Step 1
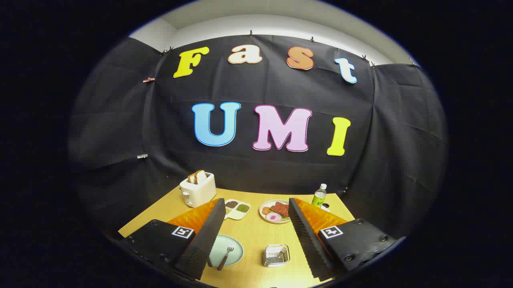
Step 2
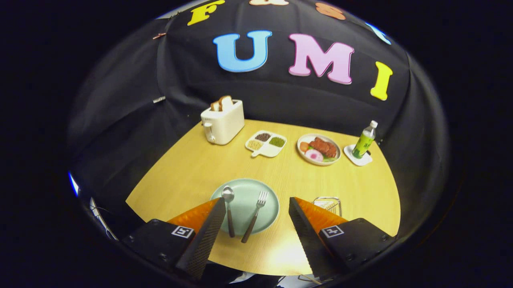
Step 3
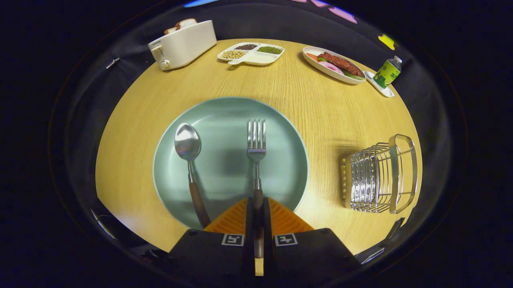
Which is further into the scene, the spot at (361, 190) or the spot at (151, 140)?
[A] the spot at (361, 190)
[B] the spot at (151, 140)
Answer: B
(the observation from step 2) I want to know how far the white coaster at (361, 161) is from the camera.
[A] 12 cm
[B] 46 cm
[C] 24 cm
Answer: B
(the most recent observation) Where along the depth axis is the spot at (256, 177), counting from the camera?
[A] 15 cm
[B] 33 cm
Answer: A
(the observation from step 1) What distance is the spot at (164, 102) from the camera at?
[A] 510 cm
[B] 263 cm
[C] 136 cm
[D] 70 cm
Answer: D
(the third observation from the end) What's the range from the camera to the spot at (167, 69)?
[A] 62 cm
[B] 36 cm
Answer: A
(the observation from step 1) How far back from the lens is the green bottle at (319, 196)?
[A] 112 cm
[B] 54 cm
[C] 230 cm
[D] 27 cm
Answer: B
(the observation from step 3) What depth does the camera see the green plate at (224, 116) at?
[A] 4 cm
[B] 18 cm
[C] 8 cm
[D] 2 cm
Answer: B
